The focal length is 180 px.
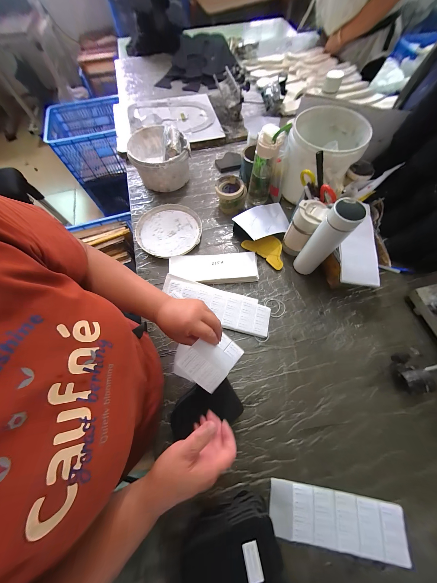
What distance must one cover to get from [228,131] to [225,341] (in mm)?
889

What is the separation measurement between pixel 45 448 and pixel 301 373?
0.475 meters

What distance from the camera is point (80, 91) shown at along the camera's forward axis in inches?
69.65

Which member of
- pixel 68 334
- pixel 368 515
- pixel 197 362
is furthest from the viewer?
pixel 368 515

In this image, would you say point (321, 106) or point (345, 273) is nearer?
point (345, 273)

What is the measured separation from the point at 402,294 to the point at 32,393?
0.793 m

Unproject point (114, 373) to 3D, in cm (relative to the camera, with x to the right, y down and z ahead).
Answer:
(-12.7, 10.0, 22.4)

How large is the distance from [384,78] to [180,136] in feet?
6.046

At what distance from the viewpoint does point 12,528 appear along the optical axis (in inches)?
5.19

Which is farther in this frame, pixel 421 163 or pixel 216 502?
pixel 421 163

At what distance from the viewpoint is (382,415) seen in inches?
16.59

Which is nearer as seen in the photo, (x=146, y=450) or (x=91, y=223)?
(x=146, y=450)

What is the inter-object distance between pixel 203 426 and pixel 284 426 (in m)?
0.276

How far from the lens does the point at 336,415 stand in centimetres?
42.5

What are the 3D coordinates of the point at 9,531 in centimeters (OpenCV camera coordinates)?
(-14.8, 17.0, 13.0)

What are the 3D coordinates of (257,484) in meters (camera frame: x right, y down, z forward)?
(0.081, 0.398, 0.379)

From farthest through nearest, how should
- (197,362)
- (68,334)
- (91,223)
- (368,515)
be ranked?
(91,223) → (368,515) → (197,362) → (68,334)

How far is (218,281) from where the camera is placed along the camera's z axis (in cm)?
54.9

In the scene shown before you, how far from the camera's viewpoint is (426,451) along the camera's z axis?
390 millimetres

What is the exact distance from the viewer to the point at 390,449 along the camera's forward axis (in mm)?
396

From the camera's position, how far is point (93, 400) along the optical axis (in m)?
0.198

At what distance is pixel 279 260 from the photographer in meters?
0.577

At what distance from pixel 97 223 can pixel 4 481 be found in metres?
0.966
